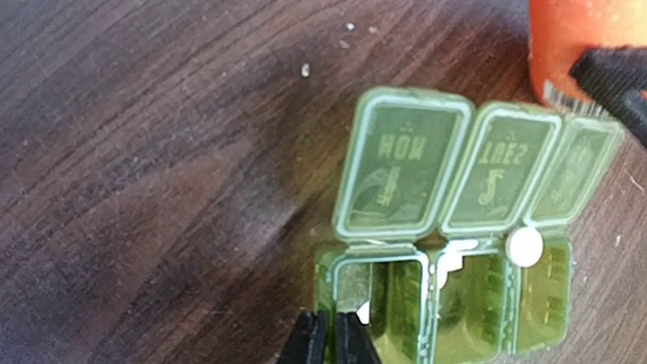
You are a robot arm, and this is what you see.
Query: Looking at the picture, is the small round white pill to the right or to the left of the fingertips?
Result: Right
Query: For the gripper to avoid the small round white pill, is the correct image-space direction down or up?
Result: Down
